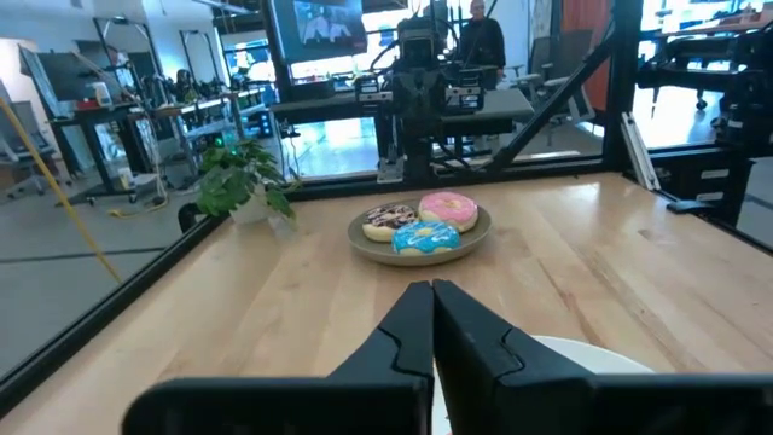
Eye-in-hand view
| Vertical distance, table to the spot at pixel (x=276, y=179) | 5.5 centimetres |
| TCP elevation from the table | 17.3 centimetres |
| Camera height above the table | 23.7 centimetres |
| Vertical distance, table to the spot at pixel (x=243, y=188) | 6.1 centimetres |
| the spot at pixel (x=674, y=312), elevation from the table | 0.0 centimetres |
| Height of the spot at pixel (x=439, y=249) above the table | 1.7 centimetres |
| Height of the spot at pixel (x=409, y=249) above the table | 1.9 centimetres |
